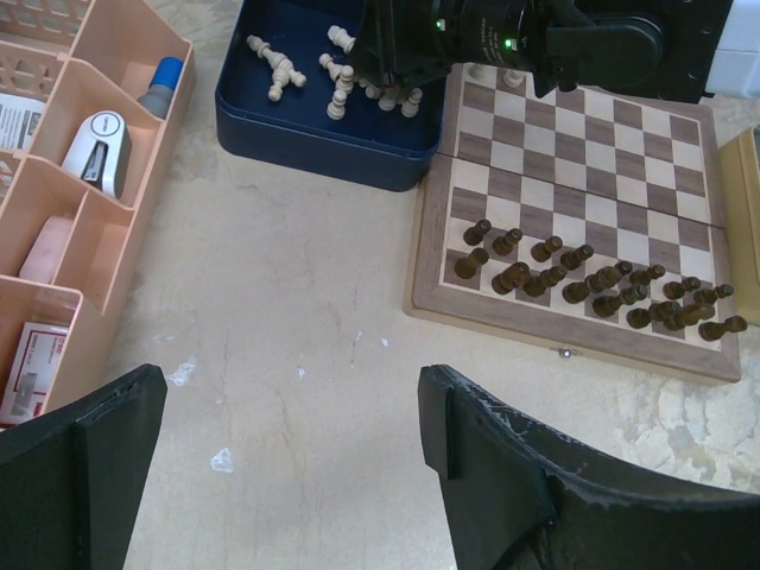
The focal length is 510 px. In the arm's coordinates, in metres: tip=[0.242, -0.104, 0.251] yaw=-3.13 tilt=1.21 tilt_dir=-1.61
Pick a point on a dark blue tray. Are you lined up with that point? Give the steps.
Dark blue tray: pixel (371, 149)
Going straight down, the gripper lands at: (263, 446)
Offset right in the picture: about 0.072 m
Offset up in the picture: about 0.220 m
Picture right, in the arm's axes = (cos(yaw), sin(yaw)) = (cos(-3.13), sin(-3.13)) = (-1.000, -0.012)
Picture up, in the arm's axes = (-sin(yaw), cos(yaw)) = (0.012, -1.000)
Move = offset right * picture right + offset up * picture up = 0.072 * (-1.000, -0.012) + 0.220 * (0.012, -1.000) = (-0.069, -0.221) m
New position = tip + move = (0.242, -0.104) + (-0.069, -0.221) = (0.173, -0.325) m
Length of the move = sqrt((-0.069)^2 + (-0.221)^2) = 0.232 m
Lined up (within 0.02 m)? 0.232 >= 0.02, so no
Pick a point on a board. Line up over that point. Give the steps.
Board: pixel (640, 232)
Going straight down, the gripper lands at: (263, 446)
Offset right in the picture: about 0.325 m
Offset up in the picture: about 0.185 m
Picture right, in the arm's axes = (cos(yaw), sin(yaw)) = (cos(-3.13), sin(-3.13)) = (-1.000, -0.012)
Picture up, in the arm's axes = (-sin(yaw), cos(yaw)) = (0.012, -1.000)
Move = offset right * picture right + offset up * picture up = 0.325 * (-1.000, -0.012) + 0.185 * (0.012, -1.000) = (-0.323, -0.189) m
New position = tip + move = (0.242, -0.104) + (-0.323, -0.189) = (-0.081, -0.293) m
Length of the move = sqrt((-0.323)^2 + (-0.189)^2) = 0.374 m
Already lined up (within 0.02 m)? 0.374 >= 0.02, so no
